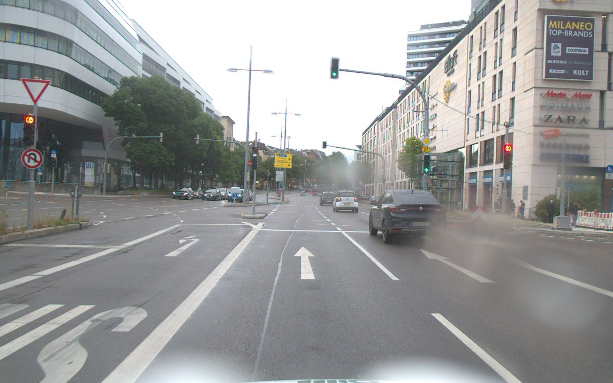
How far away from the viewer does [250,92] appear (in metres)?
49.5

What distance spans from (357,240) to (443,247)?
2.79 metres

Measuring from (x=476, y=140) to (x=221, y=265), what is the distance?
178 feet

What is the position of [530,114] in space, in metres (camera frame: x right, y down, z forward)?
(19.45, -6.26, 45.74)

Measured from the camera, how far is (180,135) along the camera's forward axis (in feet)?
233

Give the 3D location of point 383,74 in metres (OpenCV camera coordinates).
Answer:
(3.68, -5.55, 26.37)

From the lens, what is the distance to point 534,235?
62.6 ft

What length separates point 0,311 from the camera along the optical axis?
641cm

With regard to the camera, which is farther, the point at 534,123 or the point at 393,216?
the point at 534,123

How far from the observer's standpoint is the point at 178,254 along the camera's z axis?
12.0m

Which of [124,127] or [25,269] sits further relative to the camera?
[124,127]

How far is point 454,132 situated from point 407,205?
58.1 metres

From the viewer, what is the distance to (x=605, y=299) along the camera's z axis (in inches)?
303

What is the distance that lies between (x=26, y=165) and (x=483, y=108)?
2034 inches

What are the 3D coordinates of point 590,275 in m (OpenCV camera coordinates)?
(5.37, 1.60, 9.92)

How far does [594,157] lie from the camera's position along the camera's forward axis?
1772 inches

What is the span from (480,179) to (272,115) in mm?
31960

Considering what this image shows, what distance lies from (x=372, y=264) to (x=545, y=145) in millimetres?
39225

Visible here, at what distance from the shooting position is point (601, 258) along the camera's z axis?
12474 mm

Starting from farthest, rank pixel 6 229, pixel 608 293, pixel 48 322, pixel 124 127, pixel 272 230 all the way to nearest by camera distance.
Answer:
1. pixel 124 127
2. pixel 272 230
3. pixel 6 229
4. pixel 608 293
5. pixel 48 322

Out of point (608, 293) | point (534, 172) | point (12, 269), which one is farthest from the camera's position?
point (534, 172)

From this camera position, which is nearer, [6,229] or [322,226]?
[6,229]

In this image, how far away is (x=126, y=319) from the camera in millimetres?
6114
